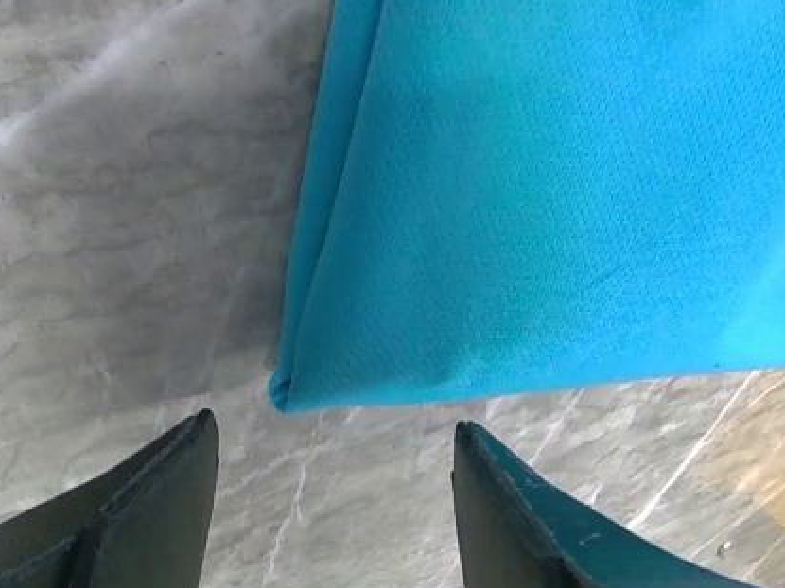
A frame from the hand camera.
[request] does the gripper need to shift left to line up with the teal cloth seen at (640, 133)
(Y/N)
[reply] N
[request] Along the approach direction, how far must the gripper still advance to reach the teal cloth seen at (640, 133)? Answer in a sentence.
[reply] In the gripper's forward direction, the gap from the tips to the teal cloth seen at (640, 133) measures 4.5 centimetres.
